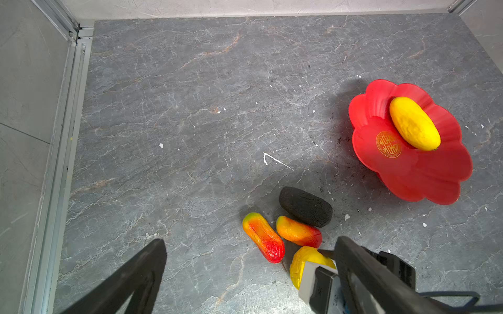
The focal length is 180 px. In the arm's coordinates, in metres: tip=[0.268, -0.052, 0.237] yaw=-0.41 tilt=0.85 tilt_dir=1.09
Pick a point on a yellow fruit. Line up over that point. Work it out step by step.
Yellow fruit: at (418, 131)
Going straight down, the gripper lands at: (238, 235)
Error right in the picture ≈ 0.364 m
Error up in the picture ≈ 0.181 m
Picture right, in the arm's axes = (cos(yaw), sin(yaw)) = (cos(-0.41), sin(-0.41)) = (0.917, -0.399)
Picture up, in the arm's axes = (-sin(yaw), cos(yaw)) = (0.399, 0.917)
Move = error right × picture right + error up × picture up = 0.364 × (0.917, -0.399) + 0.181 × (0.399, 0.917) = (0.406, 0.021) m
Goal = tip + move = (0.268, -0.052) + (0.406, 0.021) = (0.674, -0.031) m
Distance to move = √(0.406² + 0.021²) = 0.407 m
Lined up before the move (within 0.02 m)? 0.407 ≥ 0.02, so no
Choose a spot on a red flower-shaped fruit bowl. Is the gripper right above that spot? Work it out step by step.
Red flower-shaped fruit bowl: at (418, 174)
Going straight down, the gripper lands at: (238, 235)
Error right in the picture ≈ 0.369 m
Error up in the picture ≈ 0.104 m
Picture right, in the arm's axes = (cos(yaw), sin(yaw)) = (cos(-0.41), sin(-0.41)) = (0.917, -0.399)
Picture up, in the arm's axes = (-sin(yaw), cos(yaw)) = (0.399, 0.917)
Move = error right × picture right + error up × picture up = 0.369 × (0.917, -0.399) + 0.104 × (0.399, 0.917) = (0.380, -0.052) m
Goal = tip + move = (0.268, -0.052) + (0.380, -0.052) = (0.648, -0.104) m
Distance to move = √(0.380² + (-0.052)²) = 0.384 m
Lined up (within 0.02 m)? 0.384 ≥ 0.02, so no
